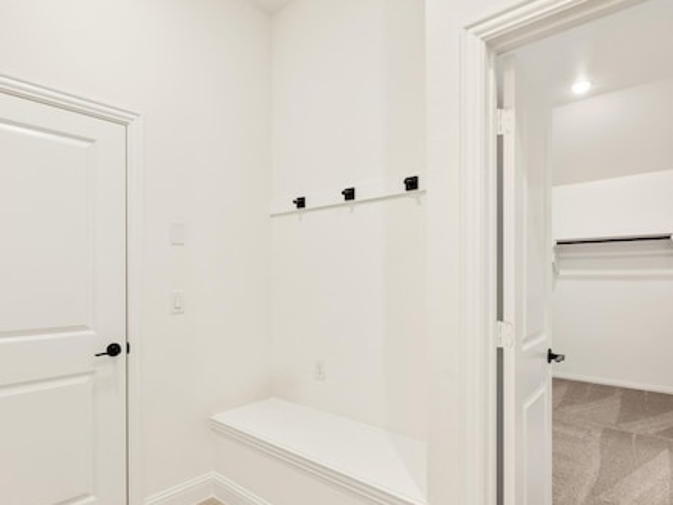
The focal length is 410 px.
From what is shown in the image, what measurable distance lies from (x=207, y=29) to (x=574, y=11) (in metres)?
2.07

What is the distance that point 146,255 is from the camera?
220cm

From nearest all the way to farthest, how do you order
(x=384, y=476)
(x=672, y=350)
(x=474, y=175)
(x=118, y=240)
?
1. (x=474, y=175)
2. (x=384, y=476)
3. (x=118, y=240)
4. (x=672, y=350)

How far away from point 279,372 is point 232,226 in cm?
104

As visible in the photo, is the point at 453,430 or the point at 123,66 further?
the point at 123,66

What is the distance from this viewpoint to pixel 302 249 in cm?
269

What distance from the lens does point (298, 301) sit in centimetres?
270

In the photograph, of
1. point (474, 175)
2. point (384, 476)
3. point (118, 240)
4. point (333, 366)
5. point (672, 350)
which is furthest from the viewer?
point (672, 350)

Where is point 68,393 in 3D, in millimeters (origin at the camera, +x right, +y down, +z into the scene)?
(-1262, 667, 1878)

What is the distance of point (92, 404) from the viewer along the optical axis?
1.96 m

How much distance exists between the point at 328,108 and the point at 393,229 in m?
0.90

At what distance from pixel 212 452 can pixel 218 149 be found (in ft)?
6.08

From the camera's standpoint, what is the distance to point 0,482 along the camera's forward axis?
1.68m

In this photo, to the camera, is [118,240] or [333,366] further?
[333,366]

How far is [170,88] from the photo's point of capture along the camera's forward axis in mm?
2360

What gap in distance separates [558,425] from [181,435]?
120 inches

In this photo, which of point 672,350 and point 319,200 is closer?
point 319,200

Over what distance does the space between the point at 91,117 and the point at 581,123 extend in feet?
14.1

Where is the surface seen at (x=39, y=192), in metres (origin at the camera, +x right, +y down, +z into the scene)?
(-1.34, -0.27, 1.84)

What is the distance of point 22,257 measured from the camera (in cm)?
178

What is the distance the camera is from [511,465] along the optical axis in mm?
1428

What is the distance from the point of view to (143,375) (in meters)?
2.14

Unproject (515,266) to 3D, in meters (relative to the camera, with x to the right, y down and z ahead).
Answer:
(0.65, 0.05, 1.49)
